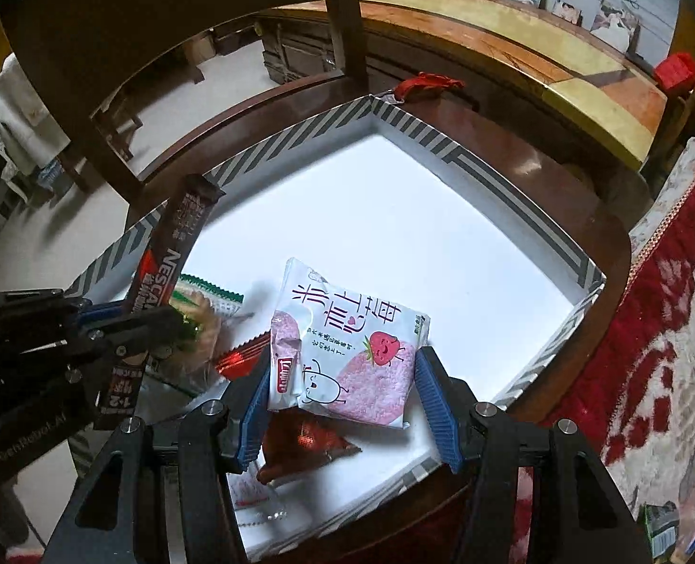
The point at column 529, row 83 has a depth from the camera of two hundred sixty-nine millimetres.
The Euclidean distance from the point at column 140, row 225 to the point at column 138, row 177 measures one hundred forty-five millimetres.
Measured point to point, the point at column 530, row 232 and the point at column 464, row 272 are fifty millimetres apart.
Going straight from the point at column 155, row 282 to the point at column 536, row 269 covers two hundred twelve millimetres.
